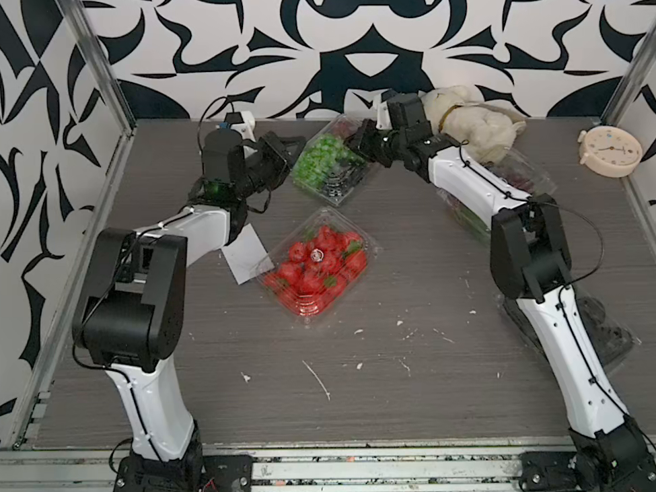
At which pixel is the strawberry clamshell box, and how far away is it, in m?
(330, 257), 0.914 m
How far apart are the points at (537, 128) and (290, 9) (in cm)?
62.0
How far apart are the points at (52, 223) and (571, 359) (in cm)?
91.4
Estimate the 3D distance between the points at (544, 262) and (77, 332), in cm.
56.5
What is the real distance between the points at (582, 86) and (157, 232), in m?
1.029
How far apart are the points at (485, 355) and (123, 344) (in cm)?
60.9
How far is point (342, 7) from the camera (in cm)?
104.5
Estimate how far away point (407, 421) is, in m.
0.815
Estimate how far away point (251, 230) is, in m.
1.029
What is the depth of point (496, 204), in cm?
69.8
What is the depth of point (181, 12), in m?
1.046
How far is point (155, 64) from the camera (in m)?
1.150
